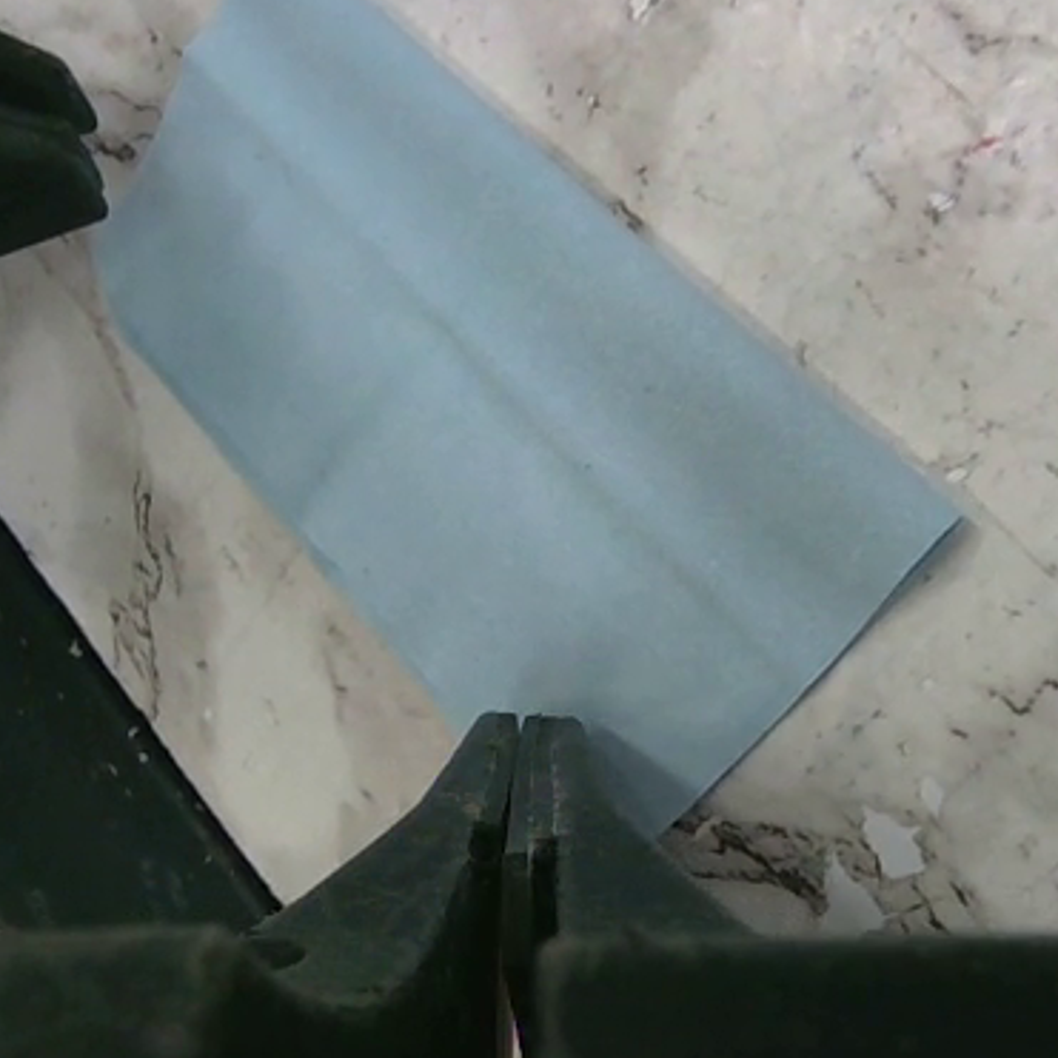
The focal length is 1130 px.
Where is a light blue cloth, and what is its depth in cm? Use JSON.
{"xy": [560, 477], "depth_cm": 15.1}
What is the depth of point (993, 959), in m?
0.03
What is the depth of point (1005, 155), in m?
0.12
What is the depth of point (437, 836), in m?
0.10
